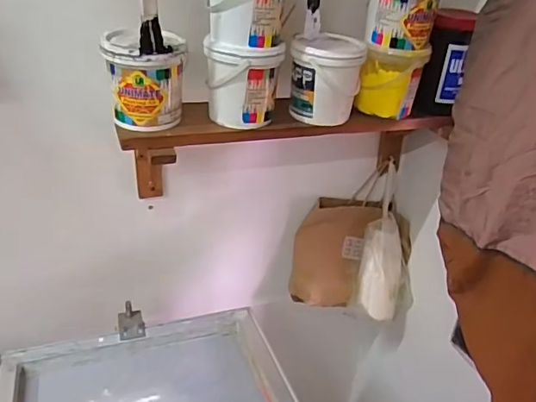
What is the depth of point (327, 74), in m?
0.798
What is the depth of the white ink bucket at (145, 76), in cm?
77.5
